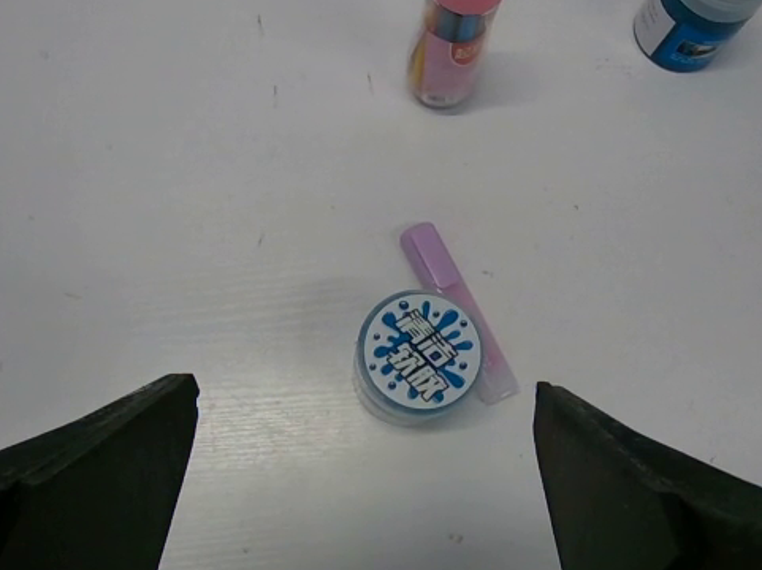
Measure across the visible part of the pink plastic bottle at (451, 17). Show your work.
Physical size ≈ 3.8 cm
Opposite edges: (424, 11), (491, 26)
Size in pixels = sqrt((491 - 424)^2 + (26 - 11)^2) = 69 px
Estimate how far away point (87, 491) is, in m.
0.10
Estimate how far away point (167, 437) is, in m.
0.13
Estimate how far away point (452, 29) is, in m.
0.34
